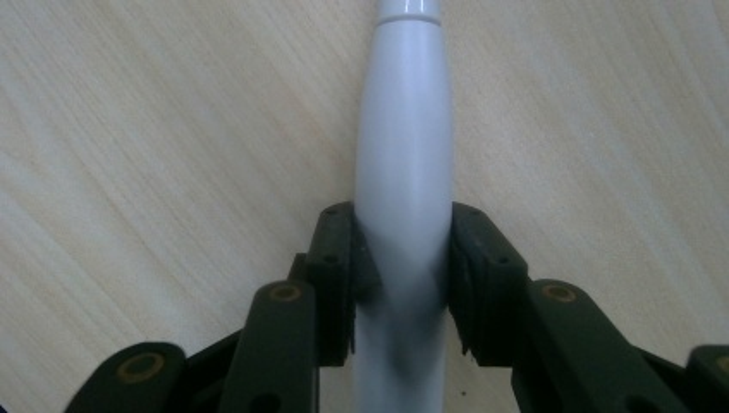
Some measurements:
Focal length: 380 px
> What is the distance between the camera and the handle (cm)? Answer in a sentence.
By my estimate, the handle is 8.2 centimeters from the camera.
